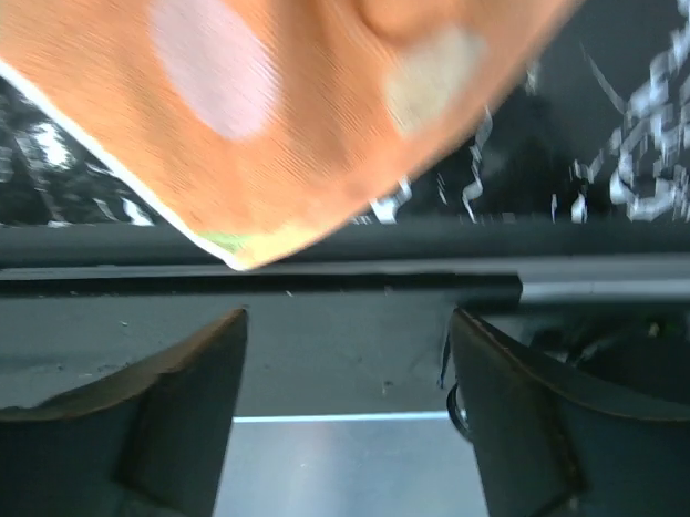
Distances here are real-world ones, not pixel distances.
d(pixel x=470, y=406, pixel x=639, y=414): 2.8in
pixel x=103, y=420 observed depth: 2.6in
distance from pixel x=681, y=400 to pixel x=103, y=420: 9.0in
